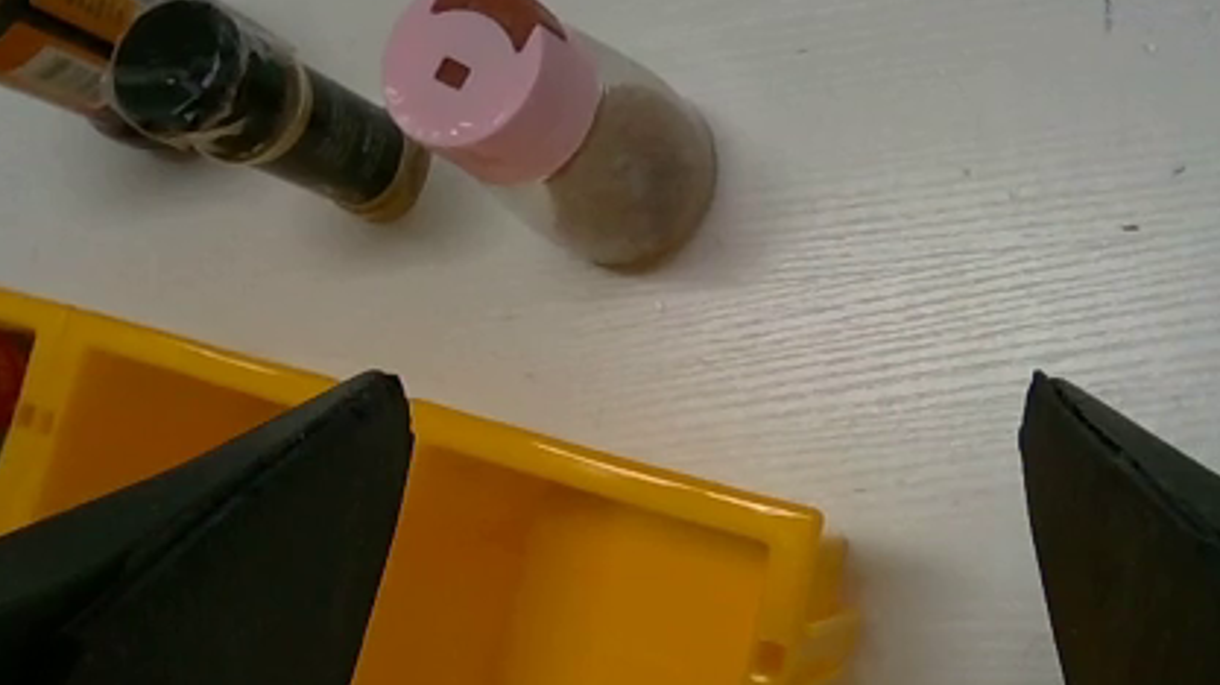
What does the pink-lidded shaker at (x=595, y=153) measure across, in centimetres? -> From the image, the width of the pink-lidded shaker at (x=595, y=153) is estimated at 4.9 centimetres.
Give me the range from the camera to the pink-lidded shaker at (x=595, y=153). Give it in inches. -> The camera sees the pink-lidded shaker at (x=595, y=153) at a depth of 12.4 inches.
